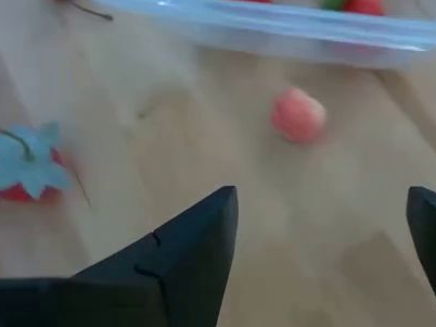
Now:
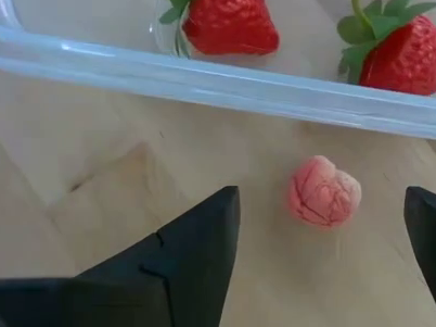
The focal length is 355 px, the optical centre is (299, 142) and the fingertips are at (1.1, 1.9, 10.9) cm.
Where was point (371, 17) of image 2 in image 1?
out of view
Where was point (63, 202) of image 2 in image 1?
[132, 125]
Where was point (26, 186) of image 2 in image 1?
[111, 113]
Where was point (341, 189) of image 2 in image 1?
[311, 110]
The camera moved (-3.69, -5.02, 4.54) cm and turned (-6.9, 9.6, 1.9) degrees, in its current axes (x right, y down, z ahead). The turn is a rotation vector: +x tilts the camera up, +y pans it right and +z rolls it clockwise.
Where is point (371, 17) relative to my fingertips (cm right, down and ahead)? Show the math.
In image 1: out of view, so can't triangulate
Estimated depth: about 11.6 cm
Right of the camera = (x - centre x) * depth / focal length = (371 - 299) * 11.6 / 355 = 2.4 cm
Down from the camera = (y - centre y) * depth / focal length = (17 - 142) * 11.6 / 355 = -4.1 cm
Offset = (right, down, depth) - fingertips = (2.4, -4.1, 11.6) - (1.1, 1.9, 10.9) = (1.3, -6.0, 0.7) cm
Would closing now pinch that exact spot? no
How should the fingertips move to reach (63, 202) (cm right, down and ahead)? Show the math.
In image 1: (132, 125)
Lens distortion: small
Without the rotation = (132, 125) rotated by (6.9, -9.6, -1.9) degrees = (48, 85)
Parallax in y = 85 - 202 = -117 px
Pixels from centre = 85 - 142 = -57 px
Depth = (focal length * move down - pixels from centre * move ahead) / parallax = (355 * (-5.02) - (-57) * 4.54) / (-117) = (-1782.1 - (-258.78)) / (-117) = -1523.32 / (-117) = 13.0 cm
Right of the camera: about -8.8 cm
Down from the camera: about 2.2 cm
Offset = (right, down, depth) - fingertips = (-8.8, 2.2, 13.0) - (1.1, 1.9, 10.9) = (-9.9, 0.3, 2.1) cm
Would closing now pinch that exact spot? no
